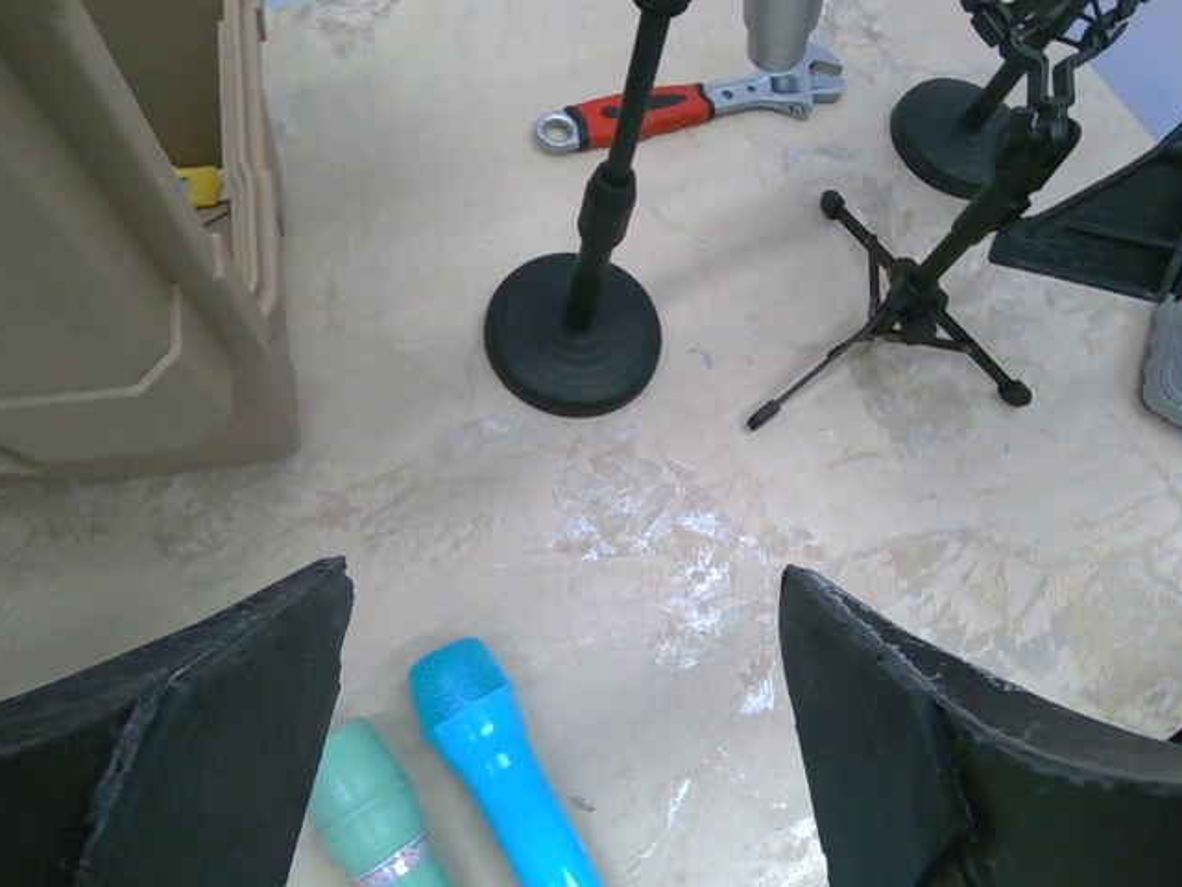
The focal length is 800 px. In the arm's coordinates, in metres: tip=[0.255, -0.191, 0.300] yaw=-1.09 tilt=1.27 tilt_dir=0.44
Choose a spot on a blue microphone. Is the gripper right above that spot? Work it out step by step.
Blue microphone: at (462, 692)
Where the gripper would land: (510, 717)
Gap right in the image: about -0.023 m
Gap up in the image: about 0.010 m
Image right, in the arm's axes = (cos(yaw), sin(yaw)) = (cos(-1.09), sin(-1.09)) = (0.462, -0.887)
Image up, in the arm's axes = (-sin(yaw), cos(yaw)) = (0.887, 0.462)
Move = gap right * image right + gap up * image up = -0.023 * (0.462, -0.887) + 0.010 * (0.887, 0.462) = (-0.002, 0.025) m
Target = tip + move = (0.255, -0.191) + (-0.002, 0.025) = (0.253, -0.166) m
Length of the move = sqrt((-0.002)^2 + 0.025^2) = 0.025 m
Lined up (within 0.02 m)? 0.025 >= 0.02, so no
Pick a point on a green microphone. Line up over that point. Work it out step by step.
Green microphone: at (364, 812)
Where the gripper would land: (510, 717)
Gap right in the image: about -0.061 m
Gap up in the image: about -0.041 m
Image right, in the arm's axes = (cos(yaw), sin(yaw)) = (cos(-1.09), sin(-1.09)) = (0.462, -0.887)
Image up, in the arm's axes = (-sin(yaw), cos(yaw)) = (0.887, 0.462)
Move = gap right * image right + gap up * image up = -0.061 * (0.462, -0.887) + (-0.041) * (0.887, 0.462) = (-0.065, 0.035) m
Target = tip + move = (0.255, -0.191) + (-0.065, 0.035) = (0.190, -0.156) m
Length of the move = sqrt((-0.065)^2 + 0.035^2) = 0.074 m
Already lined up (within 0.02 m)? 0.074 >= 0.02, so no
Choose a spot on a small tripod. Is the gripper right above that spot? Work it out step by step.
Small tripod: at (909, 315)
Where the gripper would land: (510, 717)
Gap right in the image: about 0.235 m
Gap up in the image: about 0.244 m
Image right, in the arm's axes = (cos(yaw), sin(yaw)) = (cos(-1.09), sin(-1.09)) = (0.462, -0.887)
Image up, in the arm's axes = (-sin(yaw), cos(yaw)) = (0.887, 0.462)
Move = gap right * image right + gap up * image up = 0.235 * (0.462, -0.887) + 0.244 * (0.887, 0.462) = (0.325, -0.096) m
Target = tip + move = (0.255, -0.191) + (0.325, -0.096) = (0.580, -0.287) m
Length of the move = sqrt(0.325^2 + (-0.096)^2) = 0.339 m
Lined up (within 0.02 m)? 0.339 >= 0.02, so no
